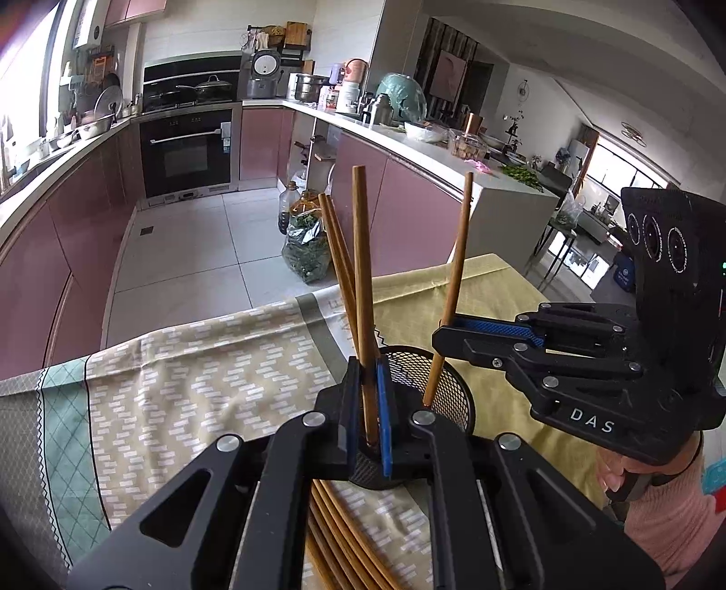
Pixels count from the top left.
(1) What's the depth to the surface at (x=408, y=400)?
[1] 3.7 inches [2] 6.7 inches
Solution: [1]
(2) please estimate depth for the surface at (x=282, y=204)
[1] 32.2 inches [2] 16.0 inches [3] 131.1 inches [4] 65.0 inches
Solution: [4]
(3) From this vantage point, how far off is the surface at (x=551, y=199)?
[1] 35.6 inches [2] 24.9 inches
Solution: [1]
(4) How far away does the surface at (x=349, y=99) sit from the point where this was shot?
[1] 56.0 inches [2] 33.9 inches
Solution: [1]
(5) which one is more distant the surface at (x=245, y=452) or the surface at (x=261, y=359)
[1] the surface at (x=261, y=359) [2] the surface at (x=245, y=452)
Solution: [1]
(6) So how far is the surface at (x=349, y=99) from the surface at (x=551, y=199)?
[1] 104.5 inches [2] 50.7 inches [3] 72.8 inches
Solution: [2]
